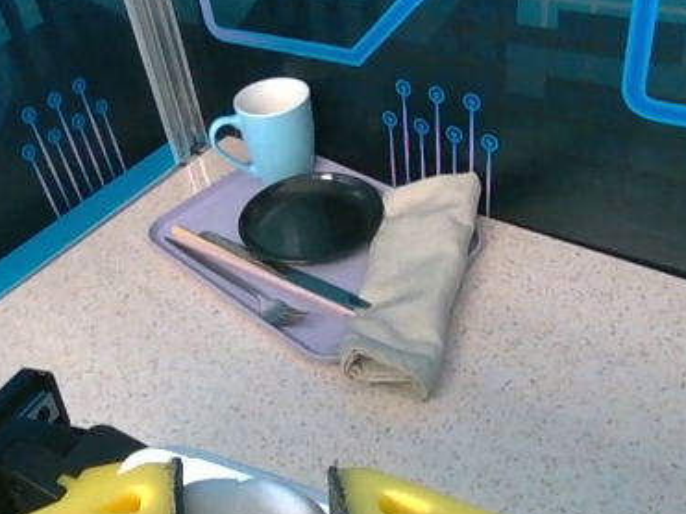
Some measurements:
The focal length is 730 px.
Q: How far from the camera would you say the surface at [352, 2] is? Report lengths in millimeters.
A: ~701 millimeters
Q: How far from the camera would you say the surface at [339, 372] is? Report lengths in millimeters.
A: ~616 millimeters
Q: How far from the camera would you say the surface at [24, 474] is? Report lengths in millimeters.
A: ~171 millimeters
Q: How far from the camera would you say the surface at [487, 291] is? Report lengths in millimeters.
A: ~673 millimeters
